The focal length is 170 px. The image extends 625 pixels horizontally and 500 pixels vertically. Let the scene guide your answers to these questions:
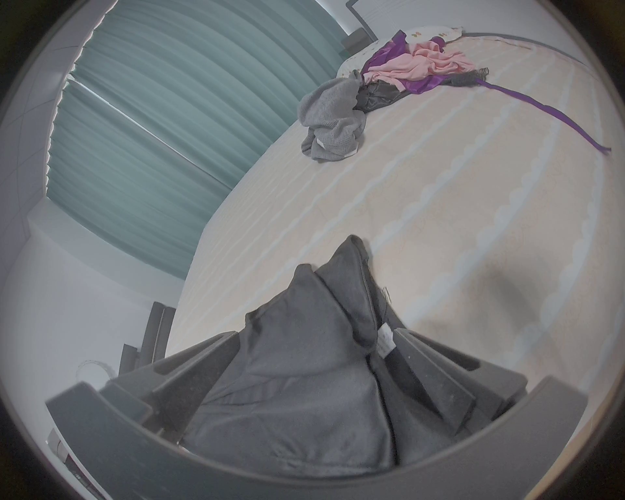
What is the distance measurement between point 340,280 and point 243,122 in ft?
5.071

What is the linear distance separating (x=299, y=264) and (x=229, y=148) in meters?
1.505

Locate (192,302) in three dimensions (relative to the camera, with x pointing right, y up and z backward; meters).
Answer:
(-0.467, -0.203, -0.560)

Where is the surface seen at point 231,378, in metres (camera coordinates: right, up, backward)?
(-0.124, -0.196, -0.205)

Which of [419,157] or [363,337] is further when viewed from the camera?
[419,157]

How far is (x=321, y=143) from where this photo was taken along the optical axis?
0.324m

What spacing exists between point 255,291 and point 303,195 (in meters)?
0.206

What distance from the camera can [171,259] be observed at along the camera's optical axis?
73.15 inches

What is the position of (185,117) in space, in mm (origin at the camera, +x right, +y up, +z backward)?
(-1022, 1065, -923)

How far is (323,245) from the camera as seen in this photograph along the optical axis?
0.743 feet

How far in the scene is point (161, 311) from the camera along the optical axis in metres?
1.607

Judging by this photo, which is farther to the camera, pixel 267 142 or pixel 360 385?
pixel 267 142

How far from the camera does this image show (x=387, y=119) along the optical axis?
26.6 cm

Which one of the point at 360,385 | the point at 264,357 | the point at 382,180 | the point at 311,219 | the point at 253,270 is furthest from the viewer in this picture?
the point at 253,270

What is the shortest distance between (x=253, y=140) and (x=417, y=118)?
142.1 centimetres

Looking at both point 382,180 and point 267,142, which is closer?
point 382,180

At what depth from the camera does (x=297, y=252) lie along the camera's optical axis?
0.258 m

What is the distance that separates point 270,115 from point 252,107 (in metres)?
0.161

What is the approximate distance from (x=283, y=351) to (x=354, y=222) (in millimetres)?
174

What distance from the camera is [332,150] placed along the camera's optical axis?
0.286 m

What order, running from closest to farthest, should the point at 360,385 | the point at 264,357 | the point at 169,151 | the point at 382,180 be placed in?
the point at 360,385, the point at 264,357, the point at 382,180, the point at 169,151

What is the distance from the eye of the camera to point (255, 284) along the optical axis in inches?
11.76

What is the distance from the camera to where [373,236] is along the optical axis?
0.591ft
